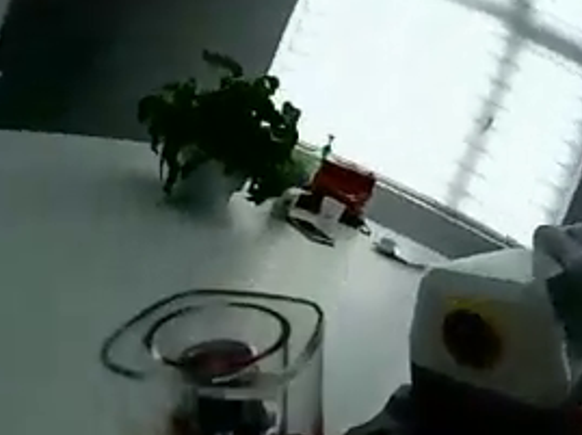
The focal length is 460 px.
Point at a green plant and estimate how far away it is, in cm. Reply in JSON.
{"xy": [232, 124], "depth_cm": 89.5}
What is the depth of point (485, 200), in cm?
208.1
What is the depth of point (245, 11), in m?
2.320
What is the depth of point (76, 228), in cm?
63.5
